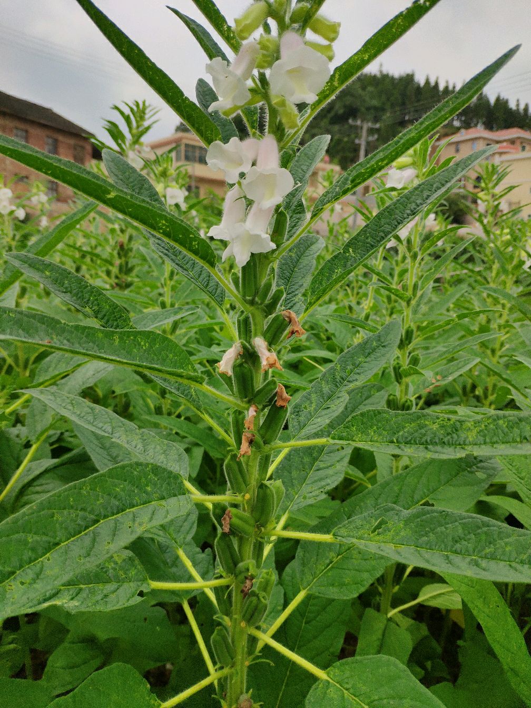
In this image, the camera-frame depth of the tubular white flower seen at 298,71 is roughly 24.4 cm.
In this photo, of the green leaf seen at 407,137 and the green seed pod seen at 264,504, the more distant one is the green seed pod.
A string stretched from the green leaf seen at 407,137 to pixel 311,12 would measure 7.4 cm.
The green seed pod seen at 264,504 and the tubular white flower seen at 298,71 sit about 19.4 cm from each other.
